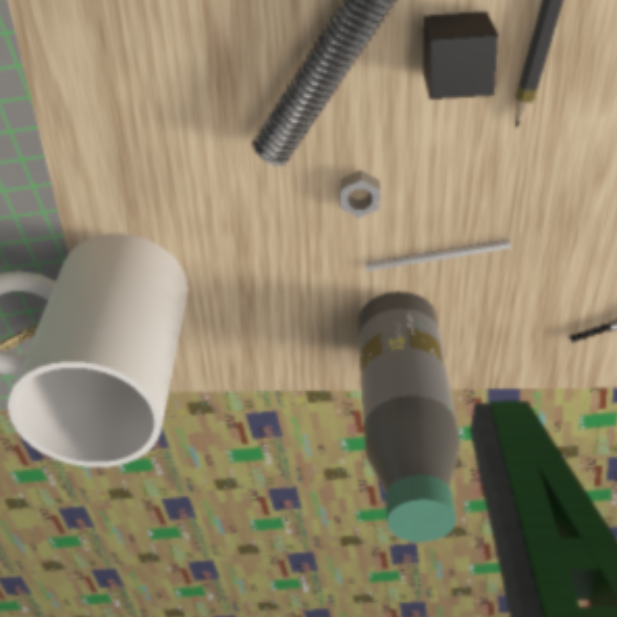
1. What's the distance from my viewpoint to the bolt located at (x=347, y=34)?
A) 0.335 m
B) 0.713 m
C) 1.517 m
A)
2. Please determine how far apart pixel (x=366, y=198) and the bolt located at (x=347, y=34) are.
A) 0.173 m
B) 0.058 m
C) 0.100 m
C)
3. Please tell me whether the nut located at (x=360, y=183) or the block located at (x=460, y=55) is farther from the camera.
A) the nut
B) the block
A)
4. In terms of distance to the camera, which is greater: pixel (x=202, y=67) or pixel (x=208, y=314)?
A) pixel (x=202, y=67)
B) pixel (x=208, y=314)
B)
5. I want the one farther from the camera, pixel (x=287, y=387) or pixel (x=366, y=198).
A) pixel (x=287, y=387)
B) pixel (x=366, y=198)
A)
6. Is pixel (x=115, y=194) farther from the camera than pixel (x=352, y=379)?
A) Yes
B) No
B)
7. What depth would a depth sensor at the camera report for pixel (x=32, y=196)?
A) 0.417 m
B) 0.788 m
A)
8. Measure how far the block located at (x=460, y=55) and the nut located at (x=360, y=183) are from each other.
A) 0.045 m
B) 0.024 m
C) 0.085 m
C)
